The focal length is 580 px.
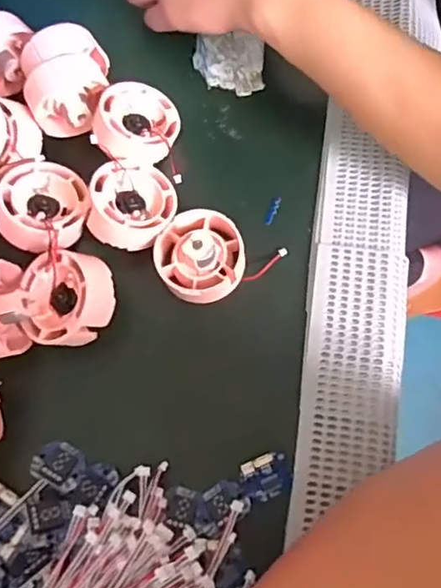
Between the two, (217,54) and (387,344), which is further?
(217,54)

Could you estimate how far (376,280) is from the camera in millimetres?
363

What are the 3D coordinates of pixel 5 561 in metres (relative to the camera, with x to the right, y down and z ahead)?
(-0.111, 0.137, 0.337)

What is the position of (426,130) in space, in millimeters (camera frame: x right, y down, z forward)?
(120, -95, 323)

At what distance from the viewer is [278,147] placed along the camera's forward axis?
40.3 centimetres

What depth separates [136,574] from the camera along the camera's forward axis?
0.316m

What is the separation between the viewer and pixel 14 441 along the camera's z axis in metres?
0.380

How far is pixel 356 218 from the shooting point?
379 millimetres

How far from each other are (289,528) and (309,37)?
0.279 m

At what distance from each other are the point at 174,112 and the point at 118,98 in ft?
0.125

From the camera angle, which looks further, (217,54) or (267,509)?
(217,54)

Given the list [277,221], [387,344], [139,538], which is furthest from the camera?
[277,221]

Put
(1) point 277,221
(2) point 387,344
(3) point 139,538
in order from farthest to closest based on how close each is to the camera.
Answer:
(1) point 277,221 → (2) point 387,344 → (3) point 139,538

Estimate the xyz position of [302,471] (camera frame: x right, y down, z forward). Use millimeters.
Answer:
(47, 97, 339)

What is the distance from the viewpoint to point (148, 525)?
31.6 cm

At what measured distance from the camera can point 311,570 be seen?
287 mm

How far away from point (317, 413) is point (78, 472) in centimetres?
13.8

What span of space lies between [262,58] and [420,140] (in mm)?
156

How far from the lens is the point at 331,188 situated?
38.8 cm

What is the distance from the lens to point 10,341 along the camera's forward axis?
13.98 inches

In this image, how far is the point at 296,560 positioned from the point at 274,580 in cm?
1.3

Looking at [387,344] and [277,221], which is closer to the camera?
[387,344]
